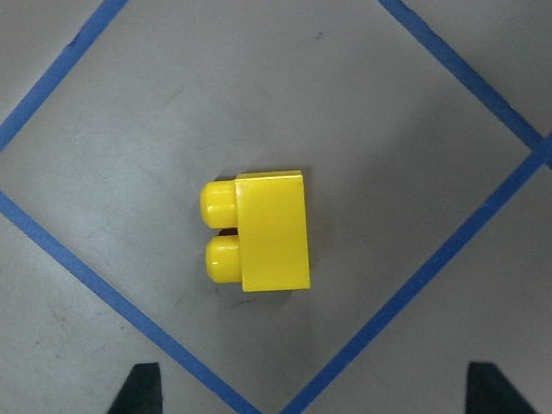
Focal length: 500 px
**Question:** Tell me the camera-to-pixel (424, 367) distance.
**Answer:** approximately 31.4 cm

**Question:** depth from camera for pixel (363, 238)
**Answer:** approximately 30.2 cm

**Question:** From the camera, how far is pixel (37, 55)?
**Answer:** approximately 28.5 cm

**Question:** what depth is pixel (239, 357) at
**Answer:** approximately 31.4 cm

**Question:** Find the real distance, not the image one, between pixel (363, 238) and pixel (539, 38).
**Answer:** approximately 15.3 cm

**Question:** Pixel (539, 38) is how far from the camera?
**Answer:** approximately 28.2 cm

